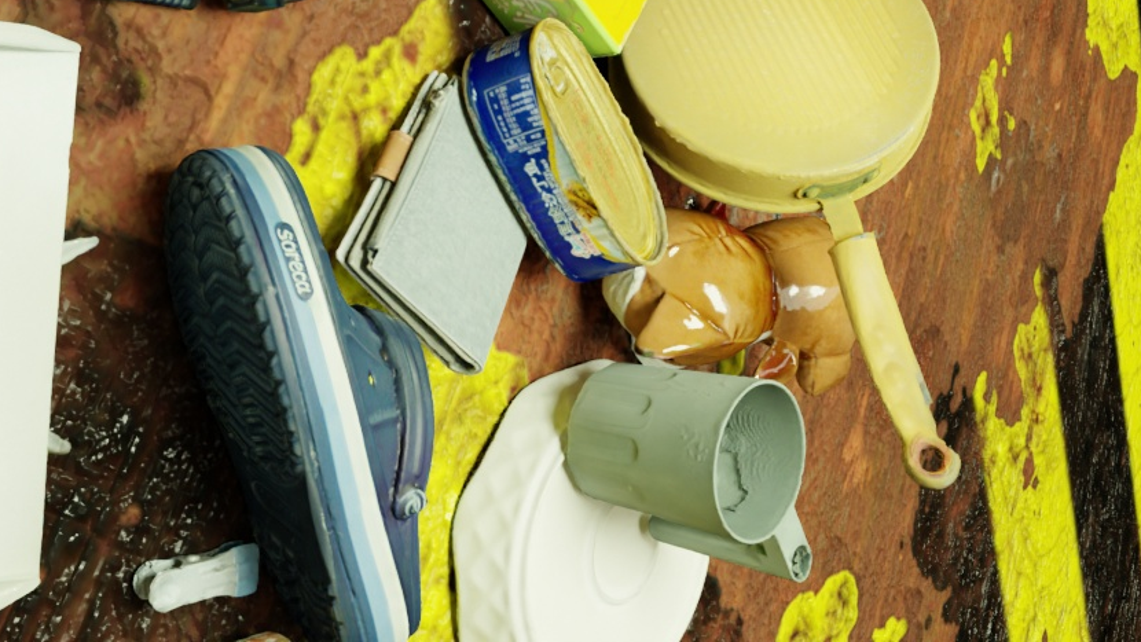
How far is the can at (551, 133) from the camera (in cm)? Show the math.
Edges: (506, 37), (627, 269)
True span ≈ 14.2 cm
Span in the image = sqrt((627 - 506)^2 + (269 - 37)^2) = 262 px
Focal length ≈ 1260 px
Depth = focal length * true span / span in the image = 1260 * 14.2 / 262 = 68.3 cm
